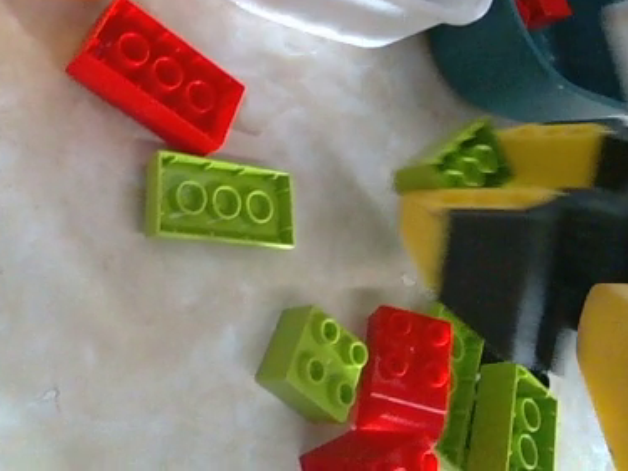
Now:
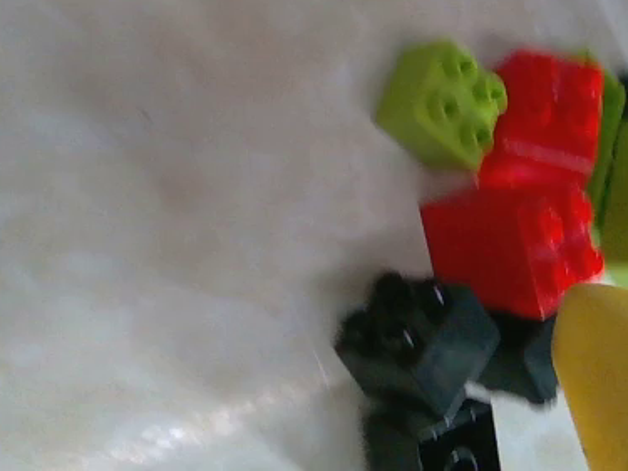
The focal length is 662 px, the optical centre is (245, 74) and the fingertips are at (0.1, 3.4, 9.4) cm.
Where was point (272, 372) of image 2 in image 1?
out of view
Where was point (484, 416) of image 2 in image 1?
out of view
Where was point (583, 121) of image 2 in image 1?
[436, 373]
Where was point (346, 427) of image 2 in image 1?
out of view
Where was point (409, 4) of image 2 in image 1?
[289, 270]
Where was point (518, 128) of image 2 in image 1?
[380, 382]
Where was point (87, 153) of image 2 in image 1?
[4, 431]
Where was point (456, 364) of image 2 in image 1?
out of view
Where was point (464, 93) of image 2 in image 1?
[330, 354]
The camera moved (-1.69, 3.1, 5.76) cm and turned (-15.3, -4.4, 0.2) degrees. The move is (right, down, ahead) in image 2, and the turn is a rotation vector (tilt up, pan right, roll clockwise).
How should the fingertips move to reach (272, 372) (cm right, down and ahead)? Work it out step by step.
In image 1: out of view, so can't triangulate
Depth: about 18.1 cm
Right of the camera = (x - centre x) * depth / focal length = (272 - 245) * 18.1 / 662 = 0.7 cm
Down from the camera = (y - centre y) * depth / focal length = (372 - 74) * 18.1 / 662 = 8.1 cm
From the fingertips = (right, down, depth) - fingertips = (0.7, 8.1, 18.1) - (0.1, 3.4, 9.4) = (0.6, 4.7, 8.7) cm
Between the fingers? no
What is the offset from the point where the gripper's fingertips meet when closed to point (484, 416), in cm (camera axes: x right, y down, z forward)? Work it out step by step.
In image 1: out of view, so can't triangulate
Depth: about 18.7 cm
Right of the camera: about 6.9 cm
Down from the camera: about 9.8 cm
From the fingertips = (right, down, depth) - fingertips = (6.9, 9.8, 18.7) - (0.1, 3.4, 9.4) = (6.8, 6.4, 9.3) cm
Between the fingers? no
